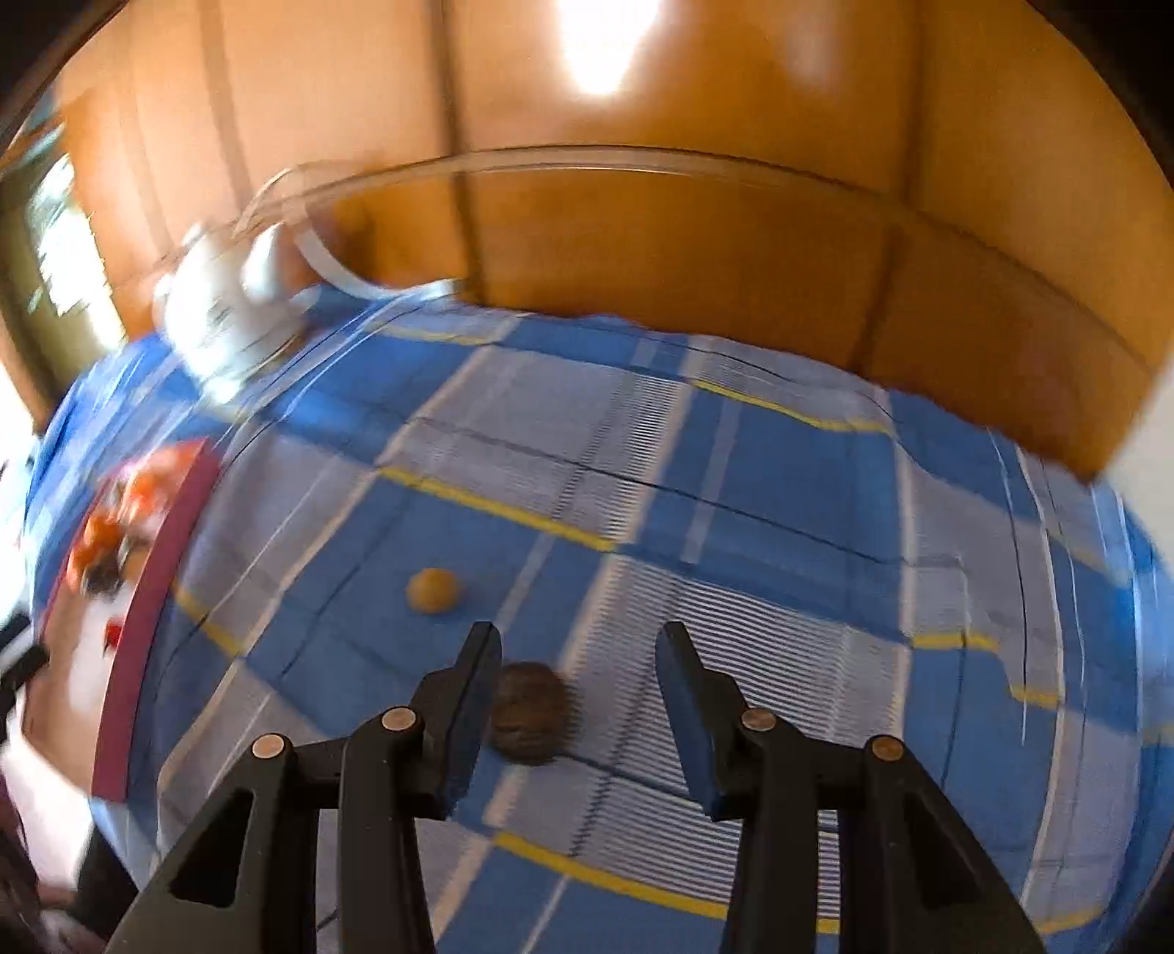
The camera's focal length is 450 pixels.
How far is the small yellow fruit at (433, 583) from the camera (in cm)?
23.0
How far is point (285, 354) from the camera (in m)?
0.397
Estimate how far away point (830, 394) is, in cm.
31.0
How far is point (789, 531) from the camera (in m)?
0.241
